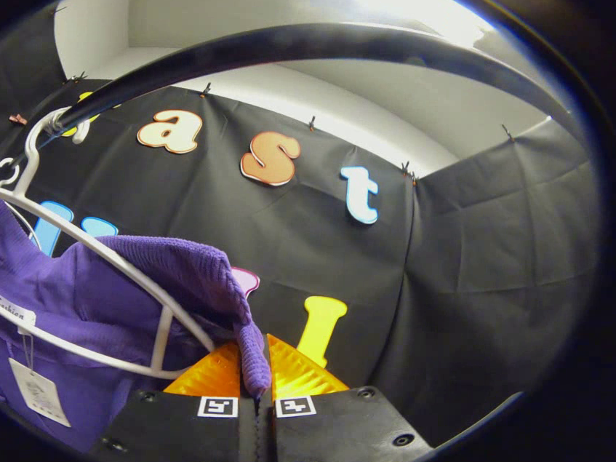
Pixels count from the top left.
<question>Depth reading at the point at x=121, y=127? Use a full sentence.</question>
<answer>As far as I can tell, the point at x=121, y=127 is 0.54 m from the camera.</answer>
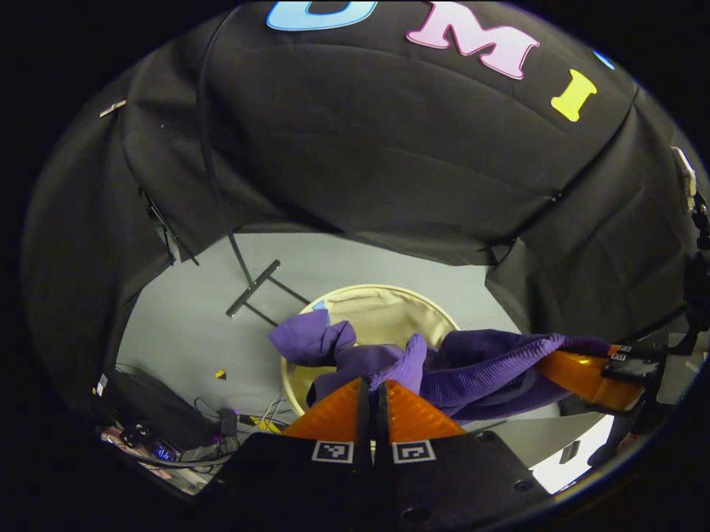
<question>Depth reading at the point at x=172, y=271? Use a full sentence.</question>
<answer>As far as I can tell, the point at x=172, y=271 is 0.84 m from the camera.</answer>
